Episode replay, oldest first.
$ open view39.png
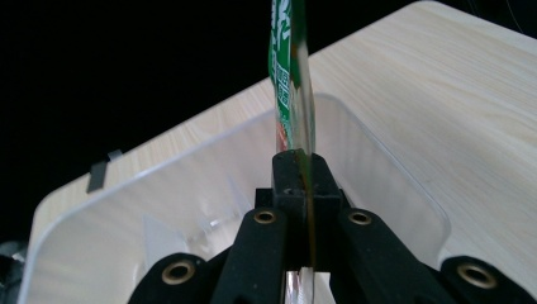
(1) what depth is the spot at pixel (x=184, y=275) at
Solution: 2.3 inches
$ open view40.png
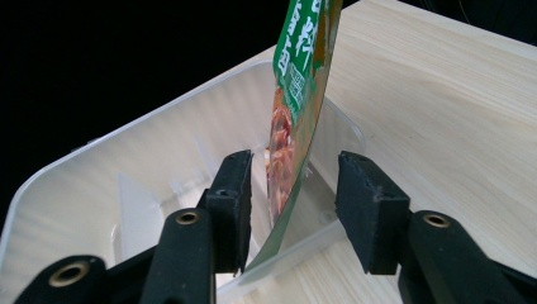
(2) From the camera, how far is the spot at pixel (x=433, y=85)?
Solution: 11.5 inches
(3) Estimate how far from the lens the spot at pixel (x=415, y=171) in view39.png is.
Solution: 9.6 inches
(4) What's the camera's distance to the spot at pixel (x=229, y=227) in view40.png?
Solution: 2.9 inches
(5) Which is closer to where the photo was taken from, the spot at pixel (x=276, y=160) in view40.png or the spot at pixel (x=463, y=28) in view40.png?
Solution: the spot at pixel (x=276, y=160) in view40.png
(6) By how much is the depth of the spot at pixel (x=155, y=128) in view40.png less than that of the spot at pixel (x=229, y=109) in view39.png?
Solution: 4.8 inches
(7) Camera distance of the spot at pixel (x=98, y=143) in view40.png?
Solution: 8.8 inches
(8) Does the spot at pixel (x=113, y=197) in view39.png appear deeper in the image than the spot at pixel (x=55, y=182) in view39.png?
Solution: no
